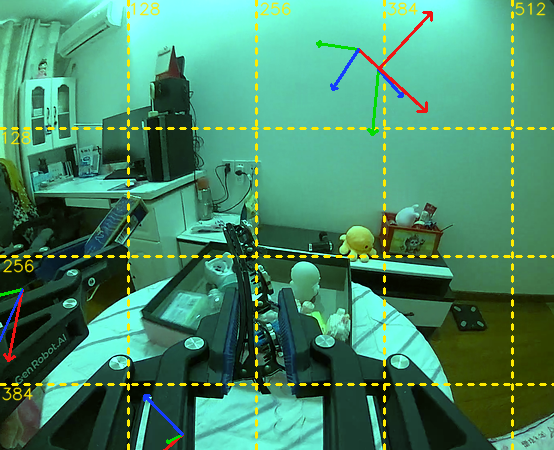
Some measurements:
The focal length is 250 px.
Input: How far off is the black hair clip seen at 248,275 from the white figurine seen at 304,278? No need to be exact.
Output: Roughly 282 mm
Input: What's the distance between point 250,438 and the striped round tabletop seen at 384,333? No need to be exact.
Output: Roughly 243 mm
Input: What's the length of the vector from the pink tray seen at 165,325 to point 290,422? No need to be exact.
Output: Roughly 194 mm
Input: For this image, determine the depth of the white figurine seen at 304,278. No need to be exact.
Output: Roughly 385 mm
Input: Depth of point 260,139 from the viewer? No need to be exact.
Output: Roughly 1356 mm
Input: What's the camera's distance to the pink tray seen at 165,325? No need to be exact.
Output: Roughly 278 mm
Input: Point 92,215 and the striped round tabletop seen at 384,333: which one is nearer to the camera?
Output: The striped round tabletop seen at 384,333
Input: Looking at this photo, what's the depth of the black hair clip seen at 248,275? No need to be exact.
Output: Roughly 115 mm
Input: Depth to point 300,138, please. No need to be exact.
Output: Roughly 1307 mm
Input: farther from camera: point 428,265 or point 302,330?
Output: Point 428,265
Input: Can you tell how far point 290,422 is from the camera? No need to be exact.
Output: Roughly 206 mm
